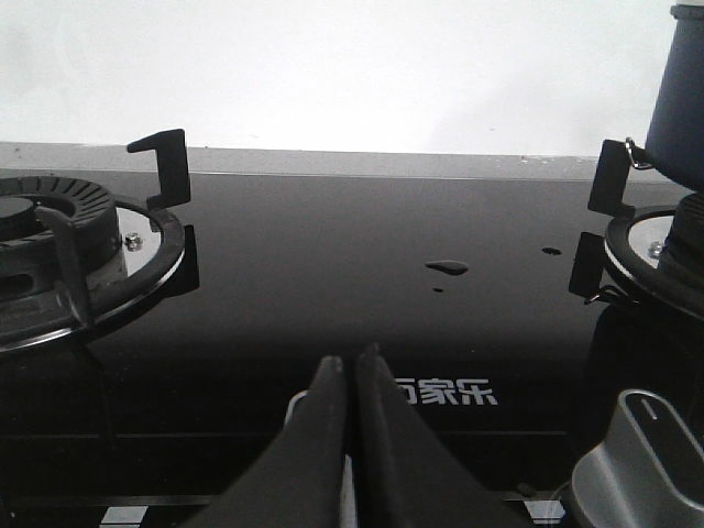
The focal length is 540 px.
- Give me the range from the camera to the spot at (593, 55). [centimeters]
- The spot at (593, 55) sits about 52.6 cm away.
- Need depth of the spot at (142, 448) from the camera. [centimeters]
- The depth is 19.0 cm.
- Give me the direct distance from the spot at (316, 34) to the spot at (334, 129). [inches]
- About 3.5 in, straight-line.
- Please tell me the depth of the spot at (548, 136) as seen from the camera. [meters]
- Estimated at 0.558 m.
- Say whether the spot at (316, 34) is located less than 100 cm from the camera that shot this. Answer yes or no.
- Yes
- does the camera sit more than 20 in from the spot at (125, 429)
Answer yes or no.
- No
